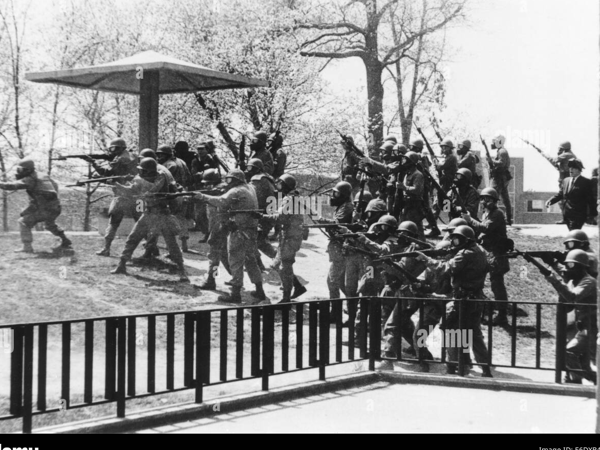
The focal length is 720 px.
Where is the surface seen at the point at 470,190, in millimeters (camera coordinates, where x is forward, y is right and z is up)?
(13525, 3213, 640)

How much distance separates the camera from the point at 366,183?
55.1 ft

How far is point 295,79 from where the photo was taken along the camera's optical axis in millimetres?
22298

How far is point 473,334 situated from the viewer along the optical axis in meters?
8.30

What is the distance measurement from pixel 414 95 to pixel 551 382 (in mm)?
20146

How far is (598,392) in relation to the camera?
17.6 feet

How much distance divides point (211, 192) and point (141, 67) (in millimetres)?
2729

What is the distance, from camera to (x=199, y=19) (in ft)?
73.7

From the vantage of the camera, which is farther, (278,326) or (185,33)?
(185,33)

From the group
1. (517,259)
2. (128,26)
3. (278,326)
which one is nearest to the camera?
(278,326)

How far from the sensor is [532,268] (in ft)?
47.1

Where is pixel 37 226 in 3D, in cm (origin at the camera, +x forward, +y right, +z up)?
(1509, -554, -4)

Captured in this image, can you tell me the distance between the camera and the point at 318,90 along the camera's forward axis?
2316 cm

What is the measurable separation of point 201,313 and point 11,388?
1.88 meters

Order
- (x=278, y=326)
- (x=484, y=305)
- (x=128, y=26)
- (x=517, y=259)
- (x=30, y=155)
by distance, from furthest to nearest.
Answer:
(x=128, y=26), (x=30, y=155), (x=517, y=259), (x=278, y=326), (x=484, y=305)

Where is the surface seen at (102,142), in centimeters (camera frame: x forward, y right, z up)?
(2250, -620, 258)

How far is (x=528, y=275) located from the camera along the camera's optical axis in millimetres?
14126

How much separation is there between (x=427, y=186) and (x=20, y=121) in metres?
10.8

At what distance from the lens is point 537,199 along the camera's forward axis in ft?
125

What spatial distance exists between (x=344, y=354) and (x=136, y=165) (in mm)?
6017

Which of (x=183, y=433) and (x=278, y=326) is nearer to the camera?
(x=183, y=433)
